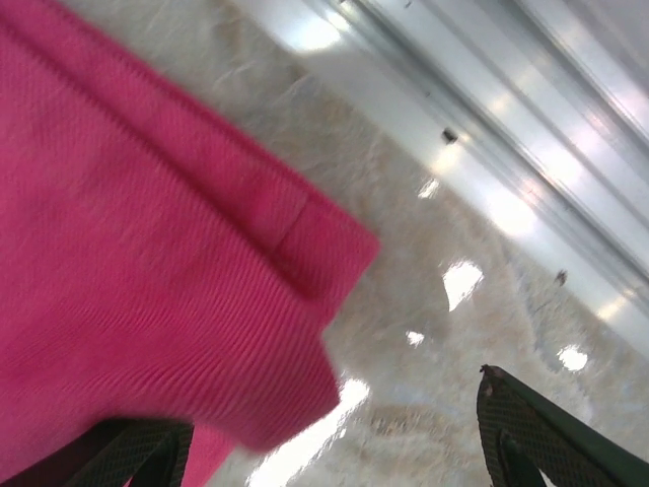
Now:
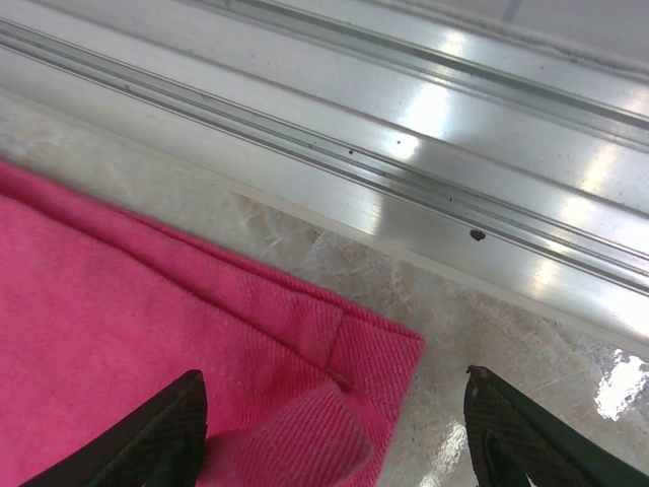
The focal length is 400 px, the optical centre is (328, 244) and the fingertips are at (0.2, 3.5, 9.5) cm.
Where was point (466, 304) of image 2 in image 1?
[433, 199]
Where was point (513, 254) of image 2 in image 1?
[478, 168]
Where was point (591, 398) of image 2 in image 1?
[502, 307]
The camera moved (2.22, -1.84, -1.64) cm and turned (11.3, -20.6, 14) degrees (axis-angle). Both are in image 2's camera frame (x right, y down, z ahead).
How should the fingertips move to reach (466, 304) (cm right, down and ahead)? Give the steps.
In image 1: (433, 199)
Lens distortion: small
With the camera's turn undone = (433, 199) rotated by (-11.3, 20.6, -14) degrees = (601, 229)
Shift in x = 601 − 466 = 135 px
Pixels from centre = 601 − 328 = 273 px
Depth = (focal length × move right − pixels from centre × move ahead) ÷ shift = (400 × 2.22 − 273 × (-1.64)) ÷ 135 = (888 − (-447.72)) ÷ 135 = 1335.72 ÷ 135 = 9.9 cm
Right of the camera = (x − centre x) × depth ÷ focal length = (466 − 328) × 9.9 ÷ 400 = 3.4 cm
Down from the camera = (y − centre y) × depth ÷ focal length = (304 − 244) × 9.9 ÷ 400 = 1.5 cm
Offset = (right, down, depth) − fingertips = (3.4, 1.5, 9.9) − (0.2, 3.5, 9.5) = (3.2, -2.0, 0.4) cm
Would the fingertips close on that exact spot? maybe
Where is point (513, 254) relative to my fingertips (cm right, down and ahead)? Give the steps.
In image 1: (478, 168)
Lens distortion: small
With the camera's turn undone = (478, 168) rotated by (-11.3, 20.6, -14) degrees = (648, 180)
Shift in x = 648 − 513 = 135 px
Pixels from centre = 648 − 328 = 320 px
Depth = (focal length × move right − pixels from centre × move ahead) ÷ shift = (400 × 2.22 − 320 × (-1.64)) ÷ 135 = (888 − (-524.8)) ÷ 135 = 1412.8 ÷ 135 = 10.5 cm
Right of the camera = (x − centre x) × depth ÷ focal length = (513 − 328) × 10.5 ÷ 400 = 4.9 cm
Down from the camera = (y − centre y) × depth ÷ focal length = (254 − 244) × 10.5 ÷ 400 = 0.3 cm
Offset = (right, down, depth) − fingertips = (4.9, 0.3, 10.5) − (0.2, 3.5, 9.5) = (4.7, -3.2, 1.0) cm
Would the fingertips close on that exact spot? no
